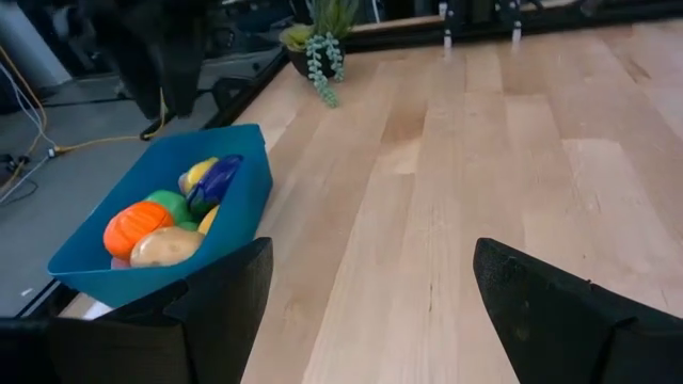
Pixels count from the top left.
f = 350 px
(1) If the camera had to face the tan potato seen at column 169, row 245 squarely, which way would it rotate, left or right?
Solution: left
(2) Which side of the frame should the arm head for if it wants to avoid the tan potato seen at column 169, row 245: right or left?
Solution: right
